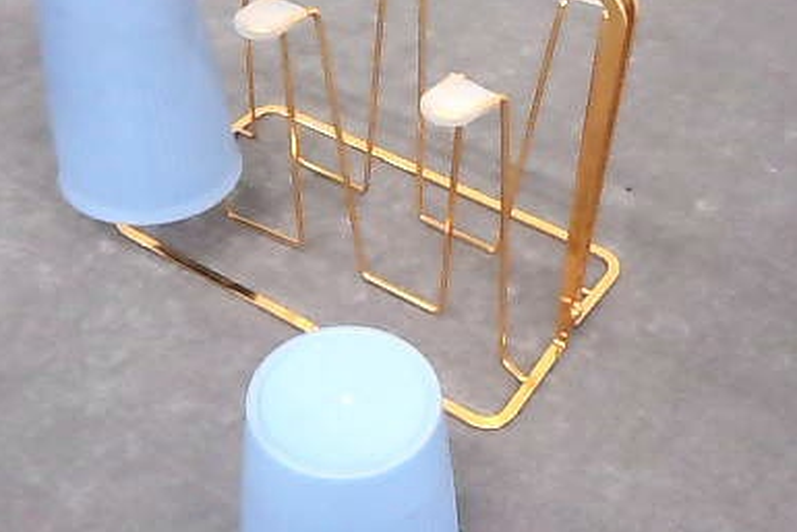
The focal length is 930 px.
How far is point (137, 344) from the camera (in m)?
0.423
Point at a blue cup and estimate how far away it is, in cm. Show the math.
Location: (135, 100)
Endpoints: (47, 80), (210, 53)
Size in pixels = sqrt((210 - 47)**2 + (80 - 53)**2) = 165 px
Real size ~ 6.6 cm
Depth = focal length * real size / size in pixels = 930 * 6.6 / 165 = 37.2 cm
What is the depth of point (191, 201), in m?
0.416
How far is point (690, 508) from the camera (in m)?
0.370
